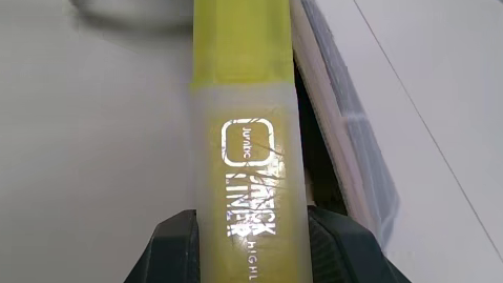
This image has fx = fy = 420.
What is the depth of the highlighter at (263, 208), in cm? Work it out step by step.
Actual span ≈ 2.3 cm
Opposite edges: (196, 211), (305, 207)
Span in the image = √((305 − 196)² + (211 − 207)²) = 109 px
Distance from the camera = focal length × actual span ÷ span in the image = 420 × 2.3 ÷ 109 = 8.9 cm
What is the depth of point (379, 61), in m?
0.314
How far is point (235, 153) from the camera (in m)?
0.090
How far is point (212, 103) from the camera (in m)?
0.093
